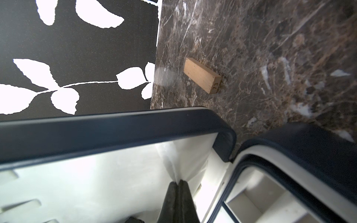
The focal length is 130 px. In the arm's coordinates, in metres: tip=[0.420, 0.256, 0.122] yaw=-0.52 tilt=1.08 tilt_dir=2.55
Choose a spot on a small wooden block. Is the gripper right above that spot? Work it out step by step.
Small wooden block: pixel (201, 75)
Where the gripper would land: (192, 178)
Error right in the image ~ -0.093 m (measured in the arm's xy plane; from this camera angle, the point appears right of the landing spot)
Error up in the image ~ 0.062 m
Image right, in the arm's axes = (cos(yaw), sin(yaw)) = (cos(-0.52), sin(-0.52)) = (0.868, -0.497)
Image up, in the arm's axes = (-sin(yaw), cos(yaw)) = (0.497, 0.868)
Move = error right * image right + error up * image up = -0.093 * (0.868, -0.497) + 0.062 * (0.497, 0.868) = (-0.050, 0.100) m
Goal = tip + move = (0.420, 0.256) + (-0.050, 0.100) = (0.370, 0.356) m
Distance to move = sqrt((-0.050)**2 + 0.100**2) = 0.112 m
Lined up (within 0.02 m)? 0.112 >= 0.02, so no
